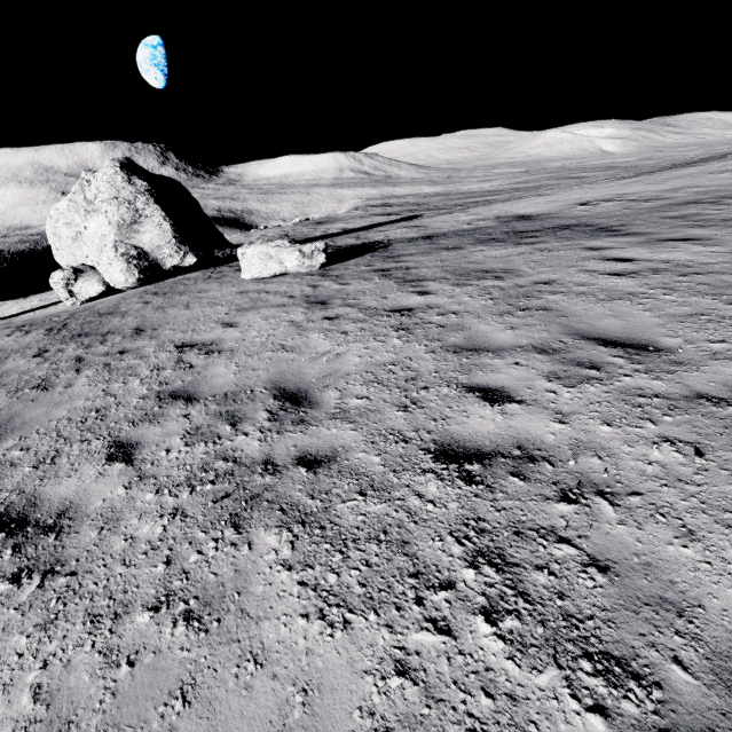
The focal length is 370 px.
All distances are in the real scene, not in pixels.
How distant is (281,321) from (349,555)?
5646 mm

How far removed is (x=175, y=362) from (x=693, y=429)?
6847 mm

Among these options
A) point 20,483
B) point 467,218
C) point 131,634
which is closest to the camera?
point 131,634

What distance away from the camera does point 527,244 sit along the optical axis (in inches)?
407

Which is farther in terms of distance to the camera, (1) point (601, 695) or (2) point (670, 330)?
(2) point (670, 330)

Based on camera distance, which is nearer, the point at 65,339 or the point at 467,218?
the point at 65,339

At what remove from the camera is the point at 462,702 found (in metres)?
1.73

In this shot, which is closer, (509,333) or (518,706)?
(518,706)

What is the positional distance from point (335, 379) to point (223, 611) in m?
2.92

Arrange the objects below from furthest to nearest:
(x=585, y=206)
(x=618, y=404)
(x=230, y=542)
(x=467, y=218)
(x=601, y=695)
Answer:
1. (x=467, y=218)
2. (x=585, y=206)
3. (x=618, y=404)
4. (x=230, y=542)
5. (x=601, y=695)

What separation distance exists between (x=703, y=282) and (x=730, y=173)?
1447cm

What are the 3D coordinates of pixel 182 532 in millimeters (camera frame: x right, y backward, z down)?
(-1452, -2905, 1316)

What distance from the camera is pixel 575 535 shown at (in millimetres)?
2379

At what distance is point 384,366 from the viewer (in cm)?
496

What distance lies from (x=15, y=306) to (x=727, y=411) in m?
61.6

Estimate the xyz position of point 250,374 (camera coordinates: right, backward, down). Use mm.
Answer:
(-1705, -5409, 118)

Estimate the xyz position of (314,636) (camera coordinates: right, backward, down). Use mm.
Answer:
(-292, -2080, 1535)

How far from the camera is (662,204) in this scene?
1225 centimetres

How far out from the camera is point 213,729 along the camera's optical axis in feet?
5.84

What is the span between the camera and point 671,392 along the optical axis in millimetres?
3518

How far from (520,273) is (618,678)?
23.9 ft

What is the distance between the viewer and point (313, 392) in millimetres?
4618

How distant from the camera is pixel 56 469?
3.96 metres
